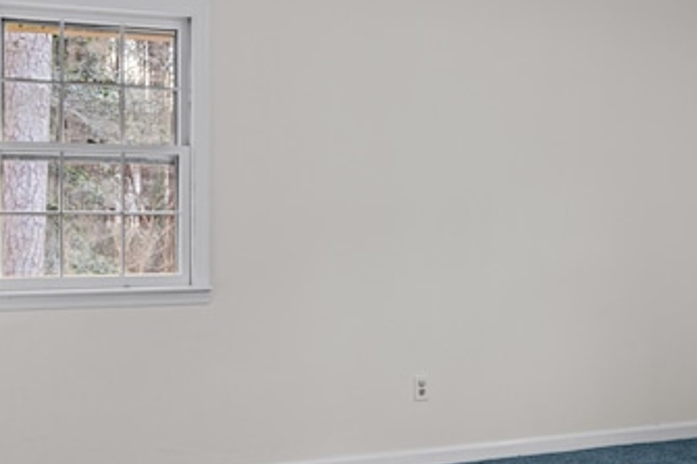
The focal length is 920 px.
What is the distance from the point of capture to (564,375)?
184 inches

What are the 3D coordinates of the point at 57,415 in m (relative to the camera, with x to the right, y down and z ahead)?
(-1.20, 0.75, 3.86)

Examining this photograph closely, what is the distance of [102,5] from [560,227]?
2426 millimetres

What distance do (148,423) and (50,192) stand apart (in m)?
1.06

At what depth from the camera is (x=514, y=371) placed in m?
4.58

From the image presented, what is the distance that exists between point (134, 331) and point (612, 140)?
2.57m

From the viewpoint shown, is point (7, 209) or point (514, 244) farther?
point (514, 244)

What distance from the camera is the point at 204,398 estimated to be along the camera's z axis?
407 centimetres

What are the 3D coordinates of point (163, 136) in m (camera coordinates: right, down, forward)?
(-0.81, -0.42, 4.07)

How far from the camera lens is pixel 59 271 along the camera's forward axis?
3932mm

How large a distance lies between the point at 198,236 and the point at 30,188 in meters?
0.72

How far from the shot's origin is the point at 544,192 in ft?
15.1

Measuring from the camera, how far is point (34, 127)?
389 centimetres

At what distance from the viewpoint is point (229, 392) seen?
411cm

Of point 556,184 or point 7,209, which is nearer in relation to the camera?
point 7,209

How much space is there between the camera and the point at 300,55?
4163 mm

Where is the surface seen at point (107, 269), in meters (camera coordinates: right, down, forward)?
(-1.04, 0.16, 4.01)

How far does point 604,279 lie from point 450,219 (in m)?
0.94

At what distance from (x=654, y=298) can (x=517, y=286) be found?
2.75 feet

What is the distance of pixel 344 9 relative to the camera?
423cm

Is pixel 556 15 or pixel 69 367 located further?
pixel 556 15
